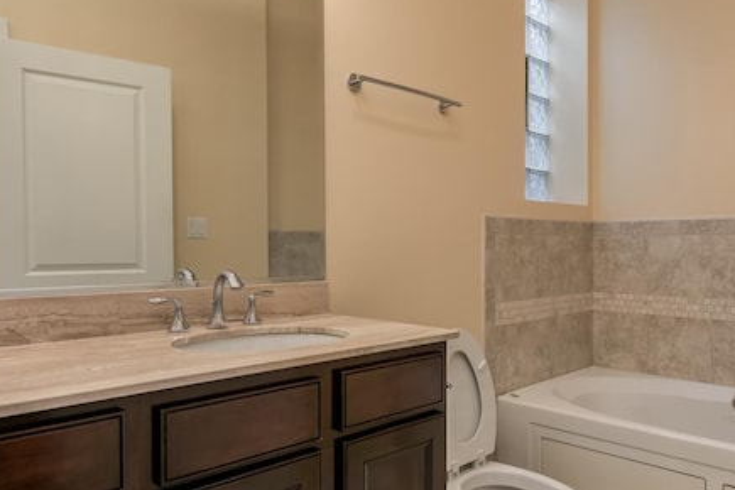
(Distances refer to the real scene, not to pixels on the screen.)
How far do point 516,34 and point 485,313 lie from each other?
1.27 metres

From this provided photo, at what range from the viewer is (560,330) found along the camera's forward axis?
9.02 feet

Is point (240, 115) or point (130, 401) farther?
point (240, 115)

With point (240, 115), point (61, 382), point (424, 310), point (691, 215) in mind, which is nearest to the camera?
point (61, 382)

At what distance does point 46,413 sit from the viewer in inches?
34.3

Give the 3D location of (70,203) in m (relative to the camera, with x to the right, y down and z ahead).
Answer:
(-0.72, -0.10, 1.45)

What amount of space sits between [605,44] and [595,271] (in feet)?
3.95

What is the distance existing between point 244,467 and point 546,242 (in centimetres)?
199

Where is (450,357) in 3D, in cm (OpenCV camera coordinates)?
(30, 40, 196)

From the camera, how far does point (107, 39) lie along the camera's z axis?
1508 millimetres

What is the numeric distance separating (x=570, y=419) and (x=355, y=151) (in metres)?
1.35

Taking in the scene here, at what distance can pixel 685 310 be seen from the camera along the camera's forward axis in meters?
2.62

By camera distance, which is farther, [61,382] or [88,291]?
[88,291]

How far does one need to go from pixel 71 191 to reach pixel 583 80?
253 cm

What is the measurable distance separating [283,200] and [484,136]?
3.31ft

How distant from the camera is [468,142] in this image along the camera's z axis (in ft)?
7.64

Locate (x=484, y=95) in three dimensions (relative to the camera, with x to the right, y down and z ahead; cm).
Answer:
(50, -64, 239)

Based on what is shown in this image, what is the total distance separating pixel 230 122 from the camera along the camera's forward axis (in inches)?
69.0

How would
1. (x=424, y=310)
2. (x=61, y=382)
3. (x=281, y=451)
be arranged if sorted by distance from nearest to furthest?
1. (x=61, y=382)
2. (x=281, y=451)
3. (x=424, y=310)

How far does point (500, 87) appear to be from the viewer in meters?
2.46

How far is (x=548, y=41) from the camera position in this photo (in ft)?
10.2

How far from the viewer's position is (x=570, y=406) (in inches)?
91.6
